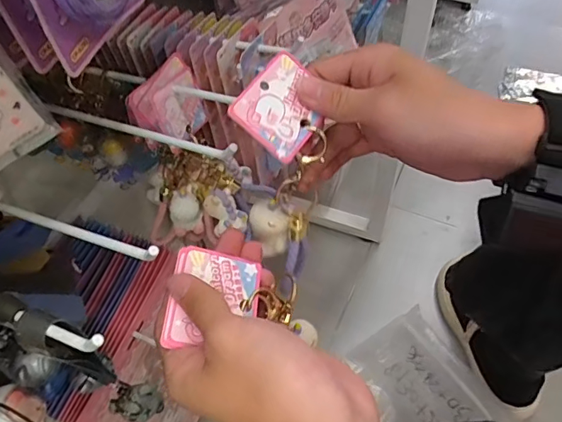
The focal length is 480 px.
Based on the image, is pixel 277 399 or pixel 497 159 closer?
pixel 277 399

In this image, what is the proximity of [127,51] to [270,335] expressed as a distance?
308mm

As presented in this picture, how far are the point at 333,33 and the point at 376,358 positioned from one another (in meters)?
0.56

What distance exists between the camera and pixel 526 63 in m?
1.26

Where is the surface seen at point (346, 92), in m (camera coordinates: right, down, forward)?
(0.041, -0.074, 0.299)

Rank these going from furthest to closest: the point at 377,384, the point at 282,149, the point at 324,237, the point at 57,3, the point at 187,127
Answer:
1. the point at 324,237
2. the point at 377,384
3. the point at 187,127
4. the point at 282,149
5. the point at 57,3

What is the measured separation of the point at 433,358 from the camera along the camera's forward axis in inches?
30.08

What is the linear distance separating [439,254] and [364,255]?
146 millimetres

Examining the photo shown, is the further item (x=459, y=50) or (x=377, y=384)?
(x=459, y=50)

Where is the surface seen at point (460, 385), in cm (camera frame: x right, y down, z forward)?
(27.7, 26.9, 73.2)

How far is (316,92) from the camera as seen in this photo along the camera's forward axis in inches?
11.88

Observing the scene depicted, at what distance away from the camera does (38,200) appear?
1.807ft

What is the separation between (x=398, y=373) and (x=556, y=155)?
0.65 m

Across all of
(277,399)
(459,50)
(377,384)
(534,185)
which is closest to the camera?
(277,399)

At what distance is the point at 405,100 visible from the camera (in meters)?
0.27

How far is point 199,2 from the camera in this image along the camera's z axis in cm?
47.0

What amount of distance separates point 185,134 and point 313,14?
21.5cm

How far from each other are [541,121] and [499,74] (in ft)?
3.81

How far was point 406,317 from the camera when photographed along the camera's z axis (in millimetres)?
817

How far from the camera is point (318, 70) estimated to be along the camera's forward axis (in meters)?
0.31

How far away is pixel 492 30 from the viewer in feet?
3.87

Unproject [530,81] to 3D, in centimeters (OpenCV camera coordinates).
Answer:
(66.0, -34.2, 125.7)

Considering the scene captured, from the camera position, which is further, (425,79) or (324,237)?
(324,237)
